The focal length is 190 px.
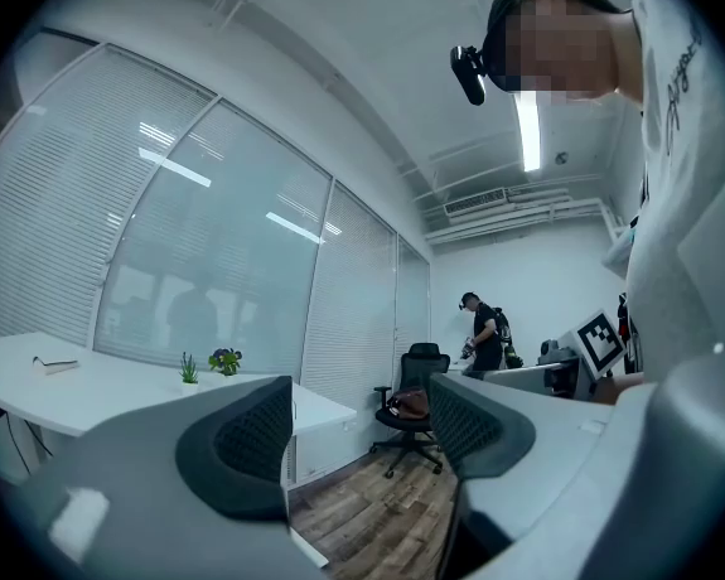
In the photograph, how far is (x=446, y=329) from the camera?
2.75m

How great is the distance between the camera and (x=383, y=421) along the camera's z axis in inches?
51.98

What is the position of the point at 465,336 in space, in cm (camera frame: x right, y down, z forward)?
(152.4, 69.0, 257.5)

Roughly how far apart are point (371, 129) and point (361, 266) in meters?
1.92

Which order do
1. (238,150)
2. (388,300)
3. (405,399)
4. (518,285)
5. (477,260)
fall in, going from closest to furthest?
(238,150)
(405,399)
(388,300)
(518,285)
(477,260)

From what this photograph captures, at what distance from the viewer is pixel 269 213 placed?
3.443 feet

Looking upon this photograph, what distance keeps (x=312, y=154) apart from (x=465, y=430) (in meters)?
1.76

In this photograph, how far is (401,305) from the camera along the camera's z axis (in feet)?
7.14

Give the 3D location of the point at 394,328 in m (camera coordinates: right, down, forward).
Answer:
(0.336, 0.413, 1.999)

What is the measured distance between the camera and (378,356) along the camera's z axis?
1739mm

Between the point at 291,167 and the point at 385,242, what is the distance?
3.988ft

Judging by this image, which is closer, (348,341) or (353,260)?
(348,341)

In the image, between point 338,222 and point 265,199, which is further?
point 338,222

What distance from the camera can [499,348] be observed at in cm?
197.0

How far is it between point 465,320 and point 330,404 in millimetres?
2593

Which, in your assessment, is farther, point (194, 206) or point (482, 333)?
point (482, 333)

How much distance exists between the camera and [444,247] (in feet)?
10.47

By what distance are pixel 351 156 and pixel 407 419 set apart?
245.2cm

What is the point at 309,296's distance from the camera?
1.24 meters

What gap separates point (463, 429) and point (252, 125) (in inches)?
65.27

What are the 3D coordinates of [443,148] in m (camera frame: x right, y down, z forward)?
(1.053, -1.856, 2.017)

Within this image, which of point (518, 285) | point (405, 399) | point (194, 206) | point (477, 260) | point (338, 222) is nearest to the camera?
point (194, 206)

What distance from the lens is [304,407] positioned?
58.3 centimetres
